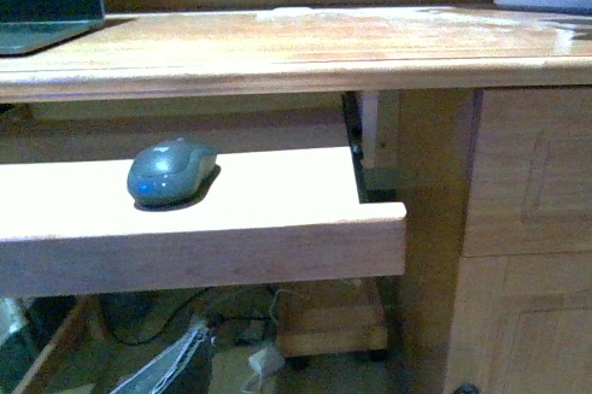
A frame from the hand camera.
Q: What width must the gripper clear to close on the mouse, in inches? It may not be in the frame, in which case answer 'absent'.
A: ~2.4in
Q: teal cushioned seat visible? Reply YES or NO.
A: NO
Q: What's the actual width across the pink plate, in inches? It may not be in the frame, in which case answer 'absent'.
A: absent
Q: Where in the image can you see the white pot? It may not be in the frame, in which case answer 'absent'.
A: absent
